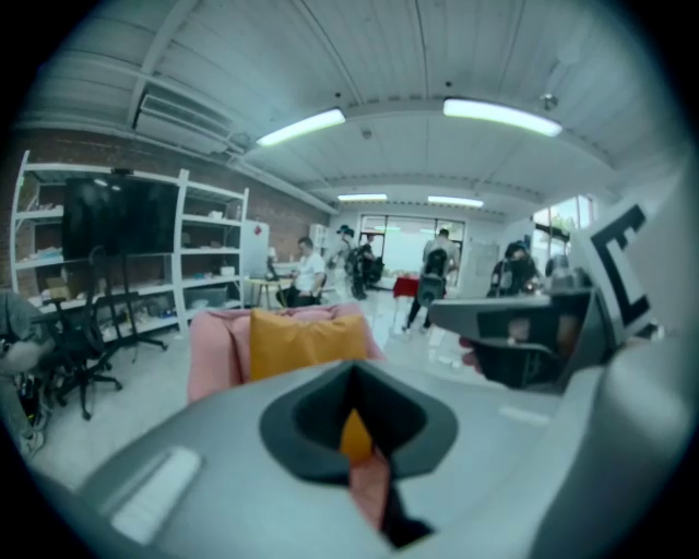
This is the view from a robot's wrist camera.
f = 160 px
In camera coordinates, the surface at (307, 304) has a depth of 6.4 feet.
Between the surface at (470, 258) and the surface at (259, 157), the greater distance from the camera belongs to the surface at (470, 258).
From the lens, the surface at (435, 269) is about 6.8 feet away.
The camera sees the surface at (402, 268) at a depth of 15.6 feet.
